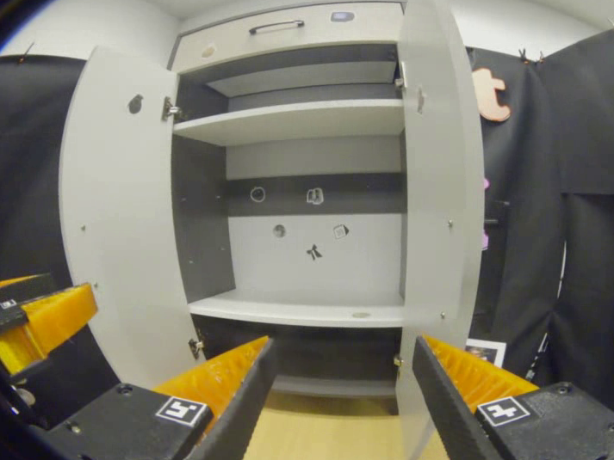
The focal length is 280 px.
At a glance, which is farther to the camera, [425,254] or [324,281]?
[324,281]

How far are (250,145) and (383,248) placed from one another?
1.754 ft

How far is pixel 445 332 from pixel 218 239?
2.281 feet

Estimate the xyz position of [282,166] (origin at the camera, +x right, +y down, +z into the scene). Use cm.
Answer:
(-7.4, -21.3, 79.7)

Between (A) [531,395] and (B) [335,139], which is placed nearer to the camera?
(A) [531,395]

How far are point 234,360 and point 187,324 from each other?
56.1cm

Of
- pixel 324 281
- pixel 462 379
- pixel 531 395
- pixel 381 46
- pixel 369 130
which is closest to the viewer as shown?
pixel 531 395

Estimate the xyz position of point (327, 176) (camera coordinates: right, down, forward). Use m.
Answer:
(0.057, -0.174, 0.776)

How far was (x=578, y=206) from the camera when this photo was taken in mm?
665

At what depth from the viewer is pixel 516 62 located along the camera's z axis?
0.727 metres

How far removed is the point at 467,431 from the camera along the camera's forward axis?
53mm

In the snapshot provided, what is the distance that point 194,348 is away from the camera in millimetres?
590

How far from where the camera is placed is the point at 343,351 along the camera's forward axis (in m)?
0.700

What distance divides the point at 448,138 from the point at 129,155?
0.497 meters

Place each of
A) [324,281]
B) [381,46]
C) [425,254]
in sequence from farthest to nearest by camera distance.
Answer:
1. [324,281]
2. [381,46]
3. [425,254]

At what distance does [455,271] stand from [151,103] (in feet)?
1.955

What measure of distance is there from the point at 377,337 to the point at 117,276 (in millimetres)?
642

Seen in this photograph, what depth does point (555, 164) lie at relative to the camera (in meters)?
0.750

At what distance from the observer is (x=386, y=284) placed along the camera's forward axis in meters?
0.791

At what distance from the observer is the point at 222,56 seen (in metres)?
0.453

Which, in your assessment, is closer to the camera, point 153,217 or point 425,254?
point 425,254

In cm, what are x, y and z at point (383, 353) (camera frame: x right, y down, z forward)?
(20.3, 39.0, 67.1)

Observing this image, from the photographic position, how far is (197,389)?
0.088 metres
